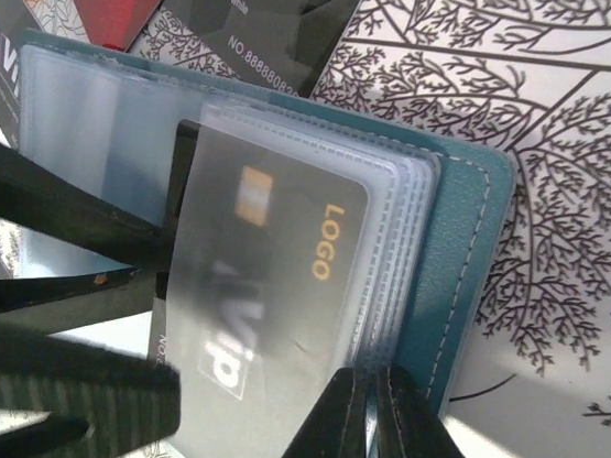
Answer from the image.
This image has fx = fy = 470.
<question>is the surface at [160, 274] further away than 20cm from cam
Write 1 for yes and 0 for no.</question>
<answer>0</answer>
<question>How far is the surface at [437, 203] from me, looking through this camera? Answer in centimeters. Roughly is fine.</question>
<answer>8cm</answer>
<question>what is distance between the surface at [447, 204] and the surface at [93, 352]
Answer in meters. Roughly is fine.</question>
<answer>0.07m</answer>
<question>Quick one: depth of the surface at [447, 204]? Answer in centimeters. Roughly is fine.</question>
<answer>8cm</answer>
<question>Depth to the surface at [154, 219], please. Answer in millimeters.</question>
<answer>133mm</answer>
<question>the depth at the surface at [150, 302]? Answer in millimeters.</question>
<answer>132mm</answer>
